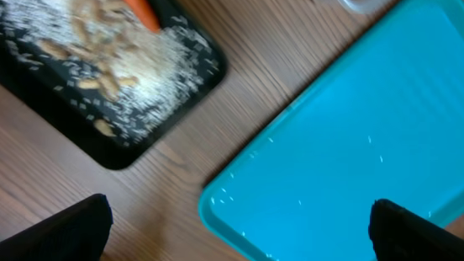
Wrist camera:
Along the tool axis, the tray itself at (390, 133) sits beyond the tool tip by 244 mm.
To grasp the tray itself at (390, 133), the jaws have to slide right.
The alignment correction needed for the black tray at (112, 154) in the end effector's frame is 153 mm to the left and 115 mm down.
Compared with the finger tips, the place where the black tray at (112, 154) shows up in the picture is higher.
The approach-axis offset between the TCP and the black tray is 198 mm.
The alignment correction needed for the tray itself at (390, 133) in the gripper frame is 200 mm to the right and 113 mm down.
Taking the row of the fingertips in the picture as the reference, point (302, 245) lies below it.
